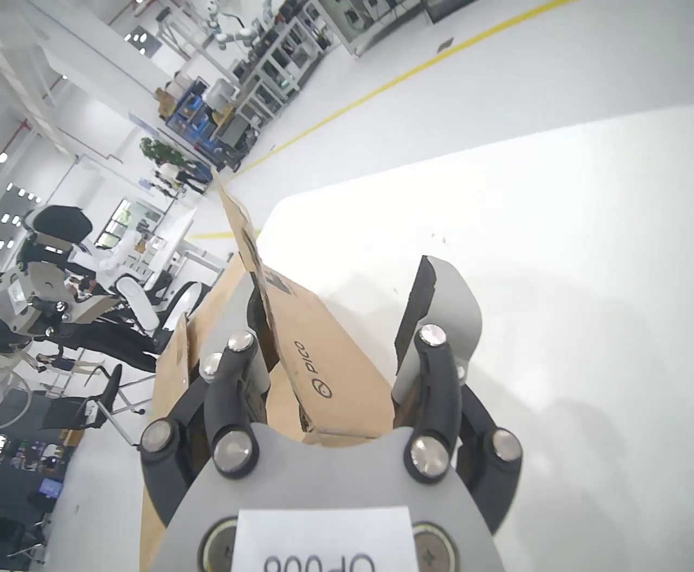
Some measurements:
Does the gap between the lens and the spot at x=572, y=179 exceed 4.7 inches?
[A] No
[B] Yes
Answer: [B] Yes
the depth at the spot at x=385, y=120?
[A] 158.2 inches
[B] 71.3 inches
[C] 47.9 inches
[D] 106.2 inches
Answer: [B] 71.3 inches
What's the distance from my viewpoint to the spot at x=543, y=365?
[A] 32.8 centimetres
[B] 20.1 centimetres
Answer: [B] 20.1 centimetres
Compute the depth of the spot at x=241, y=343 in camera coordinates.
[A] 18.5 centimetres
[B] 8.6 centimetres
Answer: [B] 8.6 centimetres
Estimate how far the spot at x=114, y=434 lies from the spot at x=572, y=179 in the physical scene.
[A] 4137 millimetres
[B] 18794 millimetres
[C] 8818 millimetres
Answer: [A] 4137 millimetres
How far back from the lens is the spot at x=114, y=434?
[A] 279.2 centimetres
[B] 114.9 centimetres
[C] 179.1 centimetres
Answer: [A] 279.2 centimetres
